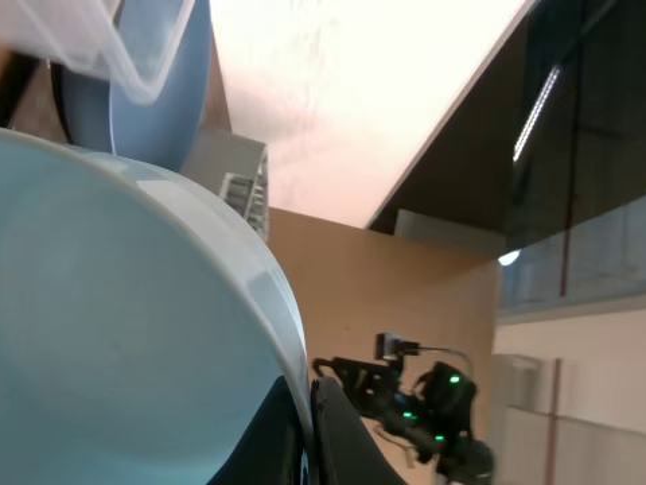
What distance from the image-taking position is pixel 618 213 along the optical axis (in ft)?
7.33

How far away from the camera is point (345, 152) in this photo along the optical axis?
859 millimetres

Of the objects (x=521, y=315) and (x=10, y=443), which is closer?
(x=10, y=443)

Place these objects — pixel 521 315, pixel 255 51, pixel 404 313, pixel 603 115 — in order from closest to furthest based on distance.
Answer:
pixel 255 51
pixel 404 313
pixel 603 115
pixel 521 315

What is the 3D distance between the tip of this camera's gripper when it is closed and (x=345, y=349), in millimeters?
1122

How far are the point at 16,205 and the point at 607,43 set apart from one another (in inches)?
105.37

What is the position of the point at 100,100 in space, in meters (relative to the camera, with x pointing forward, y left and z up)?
(0.261, 0.137, 0.087)

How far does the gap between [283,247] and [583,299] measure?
6.458 ft

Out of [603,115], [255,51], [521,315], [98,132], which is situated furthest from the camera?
[521,315]

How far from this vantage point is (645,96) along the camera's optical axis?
6.681 ft

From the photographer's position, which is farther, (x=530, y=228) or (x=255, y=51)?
(x=530, y=228)

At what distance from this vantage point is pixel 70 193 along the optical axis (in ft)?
0.33

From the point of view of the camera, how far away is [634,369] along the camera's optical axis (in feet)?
7.17

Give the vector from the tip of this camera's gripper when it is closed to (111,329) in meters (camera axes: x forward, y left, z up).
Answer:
(0.021, 0.052, 0.010)

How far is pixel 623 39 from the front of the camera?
6.860 ft

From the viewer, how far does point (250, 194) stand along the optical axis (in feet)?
2.06

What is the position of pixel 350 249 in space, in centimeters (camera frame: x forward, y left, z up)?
(125.6, -7.6, -2.1)

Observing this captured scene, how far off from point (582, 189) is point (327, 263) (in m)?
1.77

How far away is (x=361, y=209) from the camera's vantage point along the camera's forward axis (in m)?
1.14

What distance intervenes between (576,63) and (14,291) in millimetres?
2697

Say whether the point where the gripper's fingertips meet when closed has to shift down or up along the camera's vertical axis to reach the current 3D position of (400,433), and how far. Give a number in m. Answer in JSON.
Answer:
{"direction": "down", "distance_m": 0.231}

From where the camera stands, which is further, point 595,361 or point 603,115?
point 595,361

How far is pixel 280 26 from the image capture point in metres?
0.56

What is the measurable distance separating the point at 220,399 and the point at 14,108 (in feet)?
0.76

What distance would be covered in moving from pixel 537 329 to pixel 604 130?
4.031 feet

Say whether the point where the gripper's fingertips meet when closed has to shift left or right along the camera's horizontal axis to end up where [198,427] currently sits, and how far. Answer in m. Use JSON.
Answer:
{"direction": "left", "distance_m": 0.030}

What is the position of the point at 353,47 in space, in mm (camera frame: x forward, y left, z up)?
(575, -39, 255)
